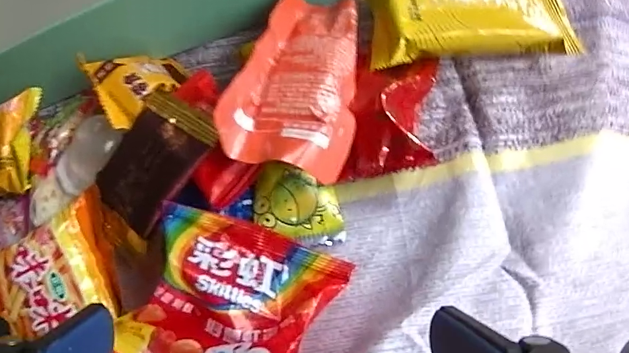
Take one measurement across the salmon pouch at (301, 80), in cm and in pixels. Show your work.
Actual size ≈ 5.1 cm
Edge pixels: (242, 65), (355, 95)
Size in the image = sqrt((355 - 242)^2 + (95 - 65)^2) = 117 px
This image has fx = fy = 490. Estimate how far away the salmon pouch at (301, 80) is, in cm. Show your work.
Depth = focal length * actual size / size in the image = 490 * 5.1 / 117 = 21.4 cm
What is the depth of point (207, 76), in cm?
24.1
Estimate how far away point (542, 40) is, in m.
0.213
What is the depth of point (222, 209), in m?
0.210
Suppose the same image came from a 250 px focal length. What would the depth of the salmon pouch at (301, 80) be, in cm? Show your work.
Depth = focal length * actual size / size in the image = 250 * 5.1 / 117 = 10.9 cm
